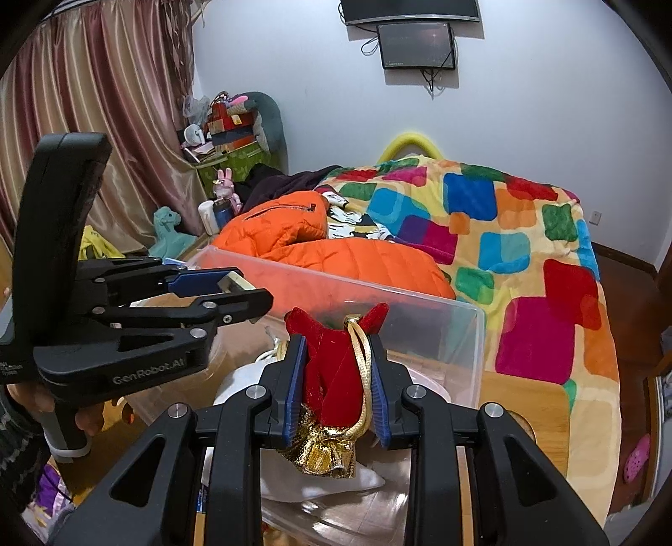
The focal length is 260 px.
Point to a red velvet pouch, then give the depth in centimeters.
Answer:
[332,366], 11.0 centimeters

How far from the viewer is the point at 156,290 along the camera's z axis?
5.83 inches

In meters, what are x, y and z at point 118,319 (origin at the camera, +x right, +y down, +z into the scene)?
(-0.098, 0.019, 0.089)

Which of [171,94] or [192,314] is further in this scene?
[171,94]

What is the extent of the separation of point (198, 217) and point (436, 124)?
1.729m

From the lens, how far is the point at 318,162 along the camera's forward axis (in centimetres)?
169.1

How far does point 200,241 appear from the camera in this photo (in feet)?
3.496

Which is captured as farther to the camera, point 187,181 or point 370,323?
point 187,181

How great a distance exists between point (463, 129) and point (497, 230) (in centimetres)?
102.6

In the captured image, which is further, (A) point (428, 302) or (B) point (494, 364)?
(B) point (494, 364)

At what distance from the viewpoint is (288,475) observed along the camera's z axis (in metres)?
0.101

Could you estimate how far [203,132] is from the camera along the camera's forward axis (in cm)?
153.6

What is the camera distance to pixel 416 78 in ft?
3.448

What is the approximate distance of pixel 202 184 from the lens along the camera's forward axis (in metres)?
1.621

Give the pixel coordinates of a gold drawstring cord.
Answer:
[364, 370]

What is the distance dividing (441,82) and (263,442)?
1583 millimetres

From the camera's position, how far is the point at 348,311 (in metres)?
0.203

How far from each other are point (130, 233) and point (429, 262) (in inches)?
73.17

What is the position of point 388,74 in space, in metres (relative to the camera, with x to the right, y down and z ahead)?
(0.323, -1.153, 1.097)
